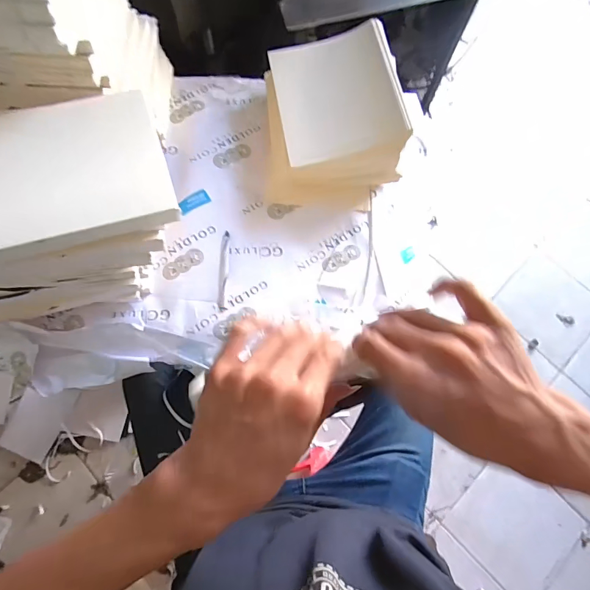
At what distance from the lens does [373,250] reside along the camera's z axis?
1.873 feet

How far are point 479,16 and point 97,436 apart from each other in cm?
234.0

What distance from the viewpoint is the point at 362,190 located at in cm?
58.9

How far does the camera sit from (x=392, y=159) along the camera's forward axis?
0.54 m

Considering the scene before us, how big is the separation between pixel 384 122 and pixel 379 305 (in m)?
0.26

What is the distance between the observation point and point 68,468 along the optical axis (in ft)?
3.47

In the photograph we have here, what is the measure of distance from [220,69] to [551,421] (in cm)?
123.2

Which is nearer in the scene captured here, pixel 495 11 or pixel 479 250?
pixel 479 250

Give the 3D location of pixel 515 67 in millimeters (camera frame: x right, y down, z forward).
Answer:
(1021, -1053, 1751)

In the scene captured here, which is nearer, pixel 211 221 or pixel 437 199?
pixel 211 221

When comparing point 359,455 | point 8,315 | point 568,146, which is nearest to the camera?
point 8,315

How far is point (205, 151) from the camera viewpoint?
2.028ft

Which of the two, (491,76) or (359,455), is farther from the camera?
(491,76)

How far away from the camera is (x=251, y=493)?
21.5 cm

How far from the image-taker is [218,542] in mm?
442

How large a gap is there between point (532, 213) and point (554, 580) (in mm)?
1163

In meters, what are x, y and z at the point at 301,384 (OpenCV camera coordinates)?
(0.004, 0.055, 0.226)

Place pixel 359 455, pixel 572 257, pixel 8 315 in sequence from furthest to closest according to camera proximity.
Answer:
pixel 572 257, pixel 359 455, pixel 8 315

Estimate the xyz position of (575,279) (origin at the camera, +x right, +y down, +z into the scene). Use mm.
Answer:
(969, -52, 1287)

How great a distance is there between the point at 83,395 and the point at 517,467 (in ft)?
3.79

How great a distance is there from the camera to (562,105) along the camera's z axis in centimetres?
167.8

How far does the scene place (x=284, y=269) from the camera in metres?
0.56

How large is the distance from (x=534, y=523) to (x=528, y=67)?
73.73 inches
